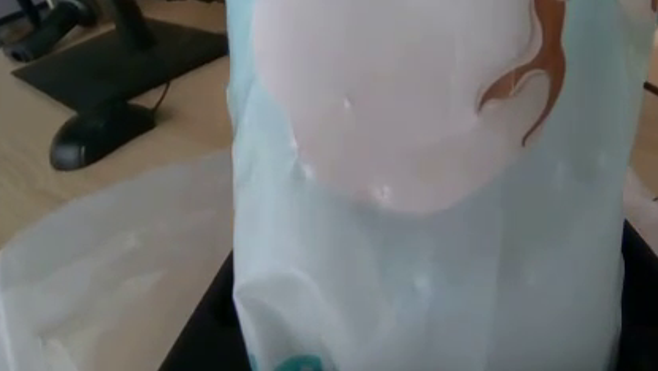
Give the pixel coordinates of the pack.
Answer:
(443,141)

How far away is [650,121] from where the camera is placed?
319 millimetres

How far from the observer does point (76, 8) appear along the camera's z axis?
32.31 inches

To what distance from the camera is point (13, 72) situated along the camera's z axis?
69.9 centimetres

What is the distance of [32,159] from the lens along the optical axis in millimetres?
494

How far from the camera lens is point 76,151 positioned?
45.1 centimetres

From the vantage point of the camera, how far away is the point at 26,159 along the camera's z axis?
49.6 cm

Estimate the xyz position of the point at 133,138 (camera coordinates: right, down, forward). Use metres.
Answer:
(-0.171, -0.042, 0.484)

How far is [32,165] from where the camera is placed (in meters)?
0.485

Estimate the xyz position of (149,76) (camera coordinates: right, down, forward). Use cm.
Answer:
(-18.6, -11.5, 57.2)

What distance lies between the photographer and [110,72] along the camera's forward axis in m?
0.612
